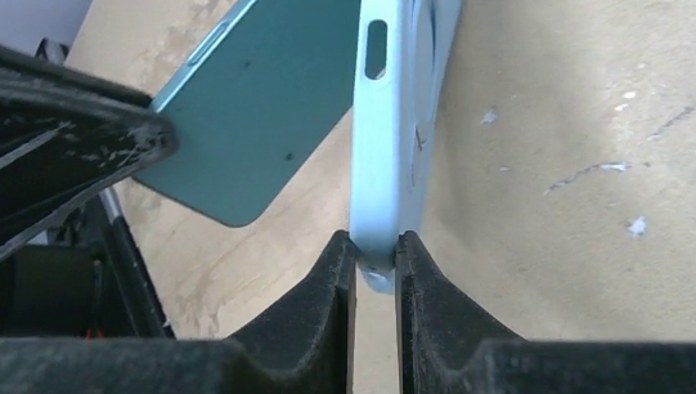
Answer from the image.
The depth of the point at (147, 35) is 43.1 centimetres.
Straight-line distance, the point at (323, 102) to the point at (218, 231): 14.6 centimetres.
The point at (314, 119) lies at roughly 22.1 centimetres from the camera.
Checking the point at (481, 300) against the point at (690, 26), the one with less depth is the point at (690, 26).
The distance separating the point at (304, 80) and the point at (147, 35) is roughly 27.5 centimetres.
